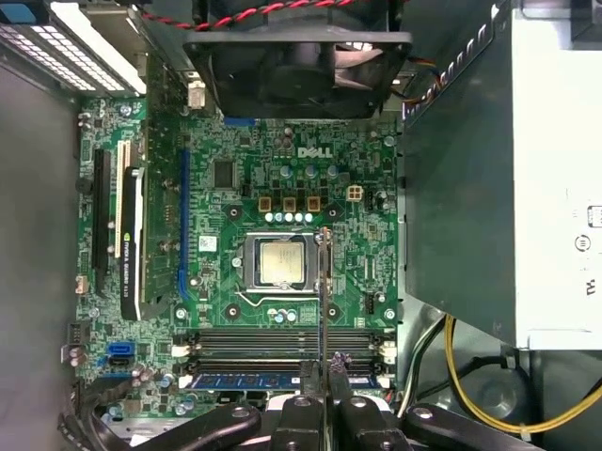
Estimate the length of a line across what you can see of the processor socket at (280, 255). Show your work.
Physical size: about 4.5 cm
Edge pixels: (280, 233), (280, 293)
Size in the image = 293 - 233 = 60 px
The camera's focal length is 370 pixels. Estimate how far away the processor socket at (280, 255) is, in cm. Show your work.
Depth = focal length * physical size / size in the image = 370 * 4.5 / 60 = 27.8 cm
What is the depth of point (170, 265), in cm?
25.2
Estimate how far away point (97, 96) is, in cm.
28.4
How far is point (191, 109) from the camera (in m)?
0.287
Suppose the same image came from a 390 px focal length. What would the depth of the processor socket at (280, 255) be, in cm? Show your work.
Depth = focal length * physical size / size in the image = 390 * 4.5 / 60 = 29.2 cm
